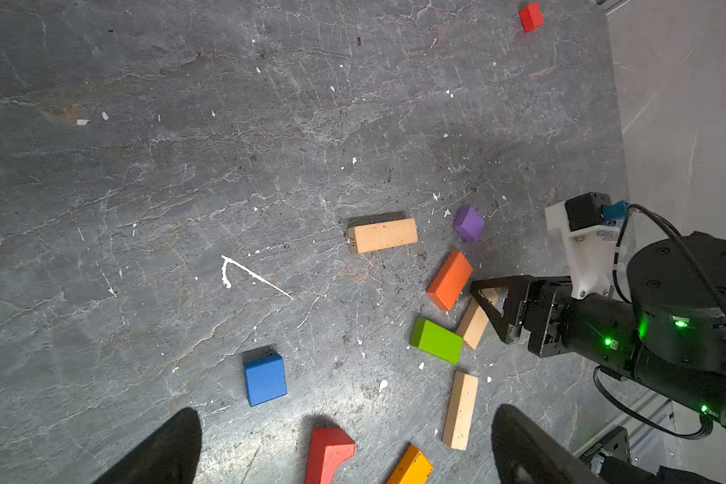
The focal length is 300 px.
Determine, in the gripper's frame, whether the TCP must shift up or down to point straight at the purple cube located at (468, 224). Down
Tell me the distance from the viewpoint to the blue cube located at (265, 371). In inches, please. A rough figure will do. About 10 inches
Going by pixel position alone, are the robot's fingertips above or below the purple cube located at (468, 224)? Below
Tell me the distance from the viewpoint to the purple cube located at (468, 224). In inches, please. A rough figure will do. About 14 inches
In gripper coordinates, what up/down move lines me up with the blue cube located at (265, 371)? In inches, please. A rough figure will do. 4 inches down
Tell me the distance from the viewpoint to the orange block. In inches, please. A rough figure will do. About 13 inches
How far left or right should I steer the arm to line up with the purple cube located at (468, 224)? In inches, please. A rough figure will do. 6 inches to the right
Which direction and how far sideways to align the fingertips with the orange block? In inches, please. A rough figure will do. 5 inches to the right
